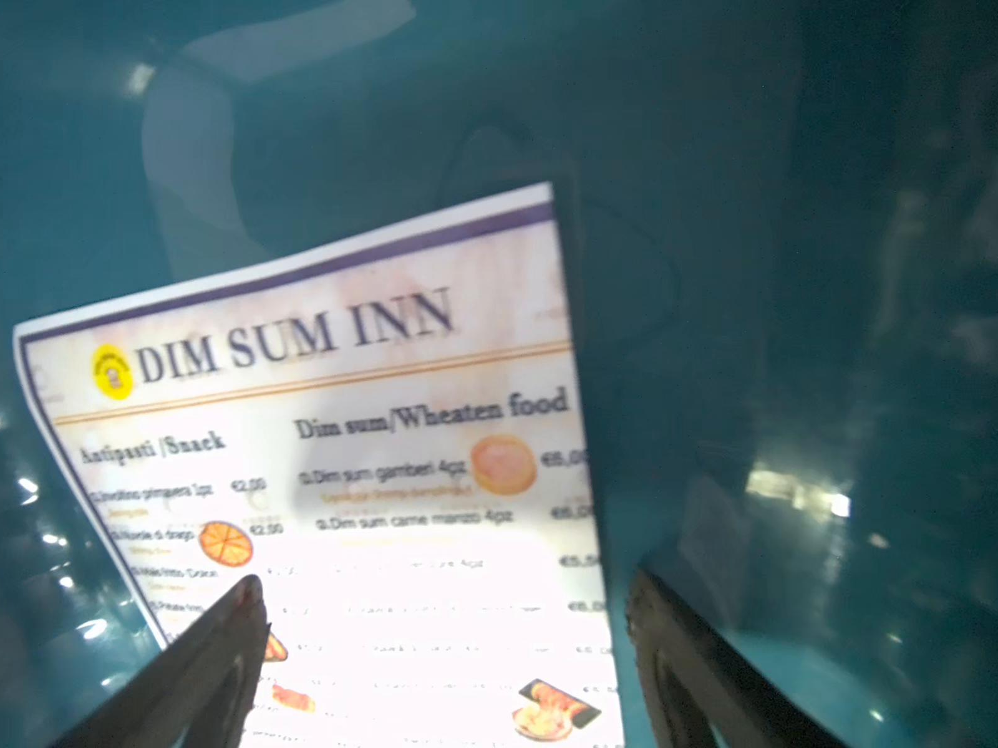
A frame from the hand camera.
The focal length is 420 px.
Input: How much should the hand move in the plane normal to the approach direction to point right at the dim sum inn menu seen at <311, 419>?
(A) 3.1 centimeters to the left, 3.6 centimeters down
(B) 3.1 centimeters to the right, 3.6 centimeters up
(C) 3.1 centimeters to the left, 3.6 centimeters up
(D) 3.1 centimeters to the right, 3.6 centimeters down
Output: C
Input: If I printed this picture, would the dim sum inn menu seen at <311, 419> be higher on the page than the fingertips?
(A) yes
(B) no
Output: A
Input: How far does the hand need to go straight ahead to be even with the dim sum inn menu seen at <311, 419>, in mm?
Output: 16 millimeters
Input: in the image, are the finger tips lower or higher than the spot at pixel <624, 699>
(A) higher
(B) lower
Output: A
